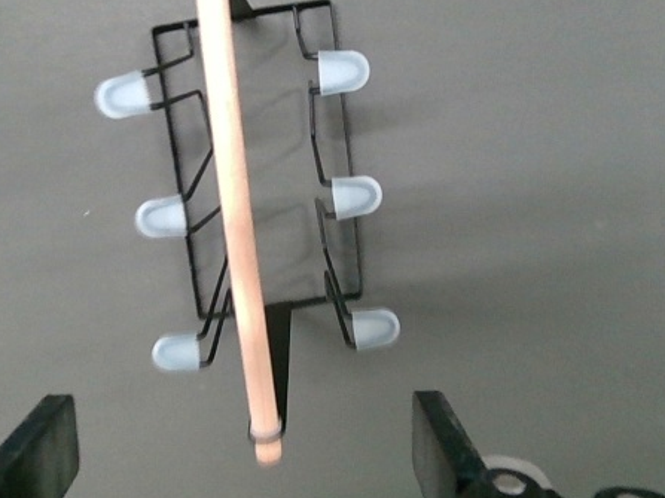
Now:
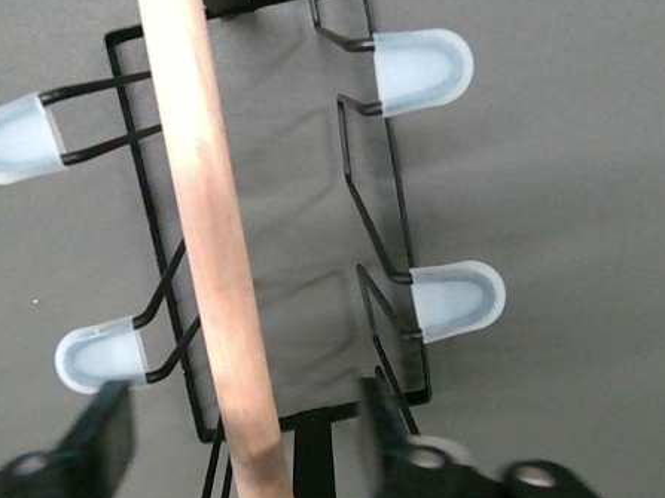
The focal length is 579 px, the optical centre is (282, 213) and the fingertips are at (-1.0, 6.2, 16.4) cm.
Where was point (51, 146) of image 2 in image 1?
[144, 99]
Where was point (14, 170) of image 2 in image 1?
[123, 110]
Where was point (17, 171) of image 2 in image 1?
[124, 111]
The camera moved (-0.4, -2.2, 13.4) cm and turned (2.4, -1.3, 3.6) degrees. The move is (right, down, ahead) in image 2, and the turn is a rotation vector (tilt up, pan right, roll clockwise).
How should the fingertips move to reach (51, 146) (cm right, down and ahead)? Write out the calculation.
In image 1: (144, 99)
Lens distortion: small
Corrected for the turn = (144, 99) rotated by (-2.4, 1.3, -3.6) degrees = (153, 133)
Disparity in x = 153 - 51 = 102 px
Pixels from centre = 153 - 282 = -129 px
Depth = (focal length * move right - pixels from centre * move ahead) / disparity = (579 * (-0.4) - (-129) * 13.4) / 102 = (-231.6 - (-1728.6)) / 102 = 1497 / 102 = 14.7 cm
Right of the camera = (x - centre x) * depth / focal length = (51 - 282) * 14.7 / 579 = -5.9 cm
Down from the camera = (y - centre y) * depth / focal length = (146 - 213) * 14.7 / 579 = -1.7 cm
Offset = (right, down, depth) - fingertips = (-5.9, -1.7, 14.7) - (-1.0, 6.2, 16.4) = (-4.9, -7.9, -1.7) cm
Between the fingers? no
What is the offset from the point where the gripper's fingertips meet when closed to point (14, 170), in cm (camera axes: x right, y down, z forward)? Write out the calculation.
In image 1: (123, 110)
Lens distortion: small
Corrected for the turn = (123, 110) rotated by (-2.4, 1.3, -3.6) degrees = (133, 145)
Disparity in x = 133 - 14 = 119 px
Pixels from centre = 133 - 282 = -149 px
Depth = (focal length * move right - pixels from centre * move ahead) / disparity = (579 * (-0.4) - (-149) * 13.4) / 119 = (-231.6 - (-1996.6)) / 119 = 1765 / 119 = 14.8 cm
Right of the camera = (x - centre x) * depth / focal length = (14 - 282) * 14.8 / 579 = -6.9 cm
Down from the camera = (y - centre y) * depth / focal length = (170 - 213) * 14.8 / 579 = -1.1 cm
Offset = (right, down, depth) - fingertips = (-6.9, -1.1, 14.8) - (-1.0, 6.2, 16.4) = (-5.9, -7.3, -1.6) cm
Between the fingers? no
